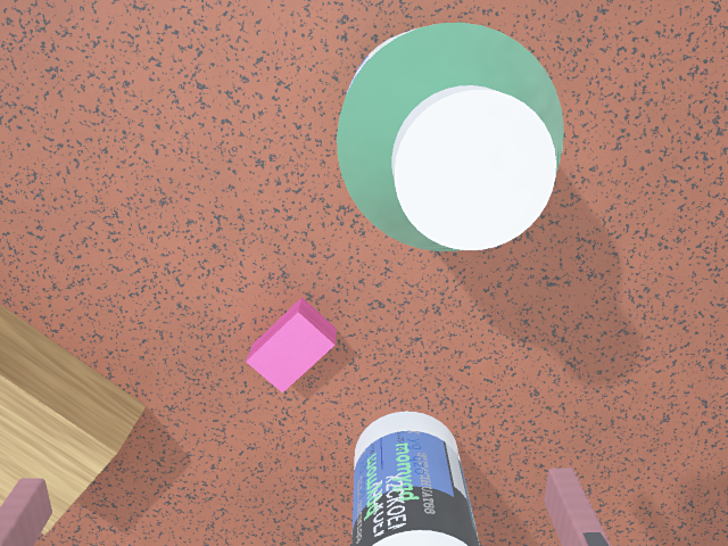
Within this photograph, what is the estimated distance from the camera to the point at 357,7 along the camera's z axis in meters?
0.225

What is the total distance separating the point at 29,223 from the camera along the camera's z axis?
0.252 meters

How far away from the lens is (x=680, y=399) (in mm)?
277

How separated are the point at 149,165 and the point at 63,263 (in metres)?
0.055

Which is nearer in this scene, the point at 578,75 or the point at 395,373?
the point at 578,75

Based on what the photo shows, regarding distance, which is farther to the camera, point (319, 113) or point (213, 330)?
point (213, 330)

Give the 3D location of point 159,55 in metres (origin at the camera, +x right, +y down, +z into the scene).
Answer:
(-0.073, -0.078, 0.231)

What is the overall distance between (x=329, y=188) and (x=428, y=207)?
0.424ft

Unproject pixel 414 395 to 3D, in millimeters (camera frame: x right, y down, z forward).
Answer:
(22, 53, 277)

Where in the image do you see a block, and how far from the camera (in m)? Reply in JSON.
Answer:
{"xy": [291, 345], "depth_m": 0.252}

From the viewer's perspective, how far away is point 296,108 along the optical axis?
0.237 metres

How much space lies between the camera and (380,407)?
0.915 feet

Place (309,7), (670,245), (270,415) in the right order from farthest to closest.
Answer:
(270,415) → (670,245) → (309,7)

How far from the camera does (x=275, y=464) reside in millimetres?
289

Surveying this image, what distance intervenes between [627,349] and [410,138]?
19.1 centimetres

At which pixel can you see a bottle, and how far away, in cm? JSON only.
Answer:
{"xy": [451, 140], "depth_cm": 11.8}

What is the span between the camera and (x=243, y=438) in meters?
0.284

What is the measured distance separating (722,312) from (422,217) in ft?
0.648

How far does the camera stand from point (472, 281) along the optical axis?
259 mm
